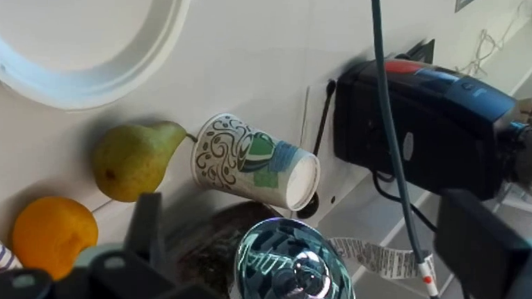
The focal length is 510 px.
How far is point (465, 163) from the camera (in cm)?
65.0
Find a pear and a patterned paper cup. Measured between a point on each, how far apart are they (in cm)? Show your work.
Pear: pixel (134, 150), depth: about 41.9 cm
Patterned paper cup: pixel (251, 165), depth: about 50.9 cm
Offset across the image: about 10.5 cm
Depth offset = 50.9 - 41.9 = 9.0 cm
Total distance = sqrt(offset across the image^2 + depth offset^2) = sqrt(10.5^2 + 9.0^2) = 13.8 cm
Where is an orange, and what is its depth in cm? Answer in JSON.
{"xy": [53, 230], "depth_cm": 38.6}
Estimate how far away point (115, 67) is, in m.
0.436
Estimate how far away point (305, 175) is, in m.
0.513
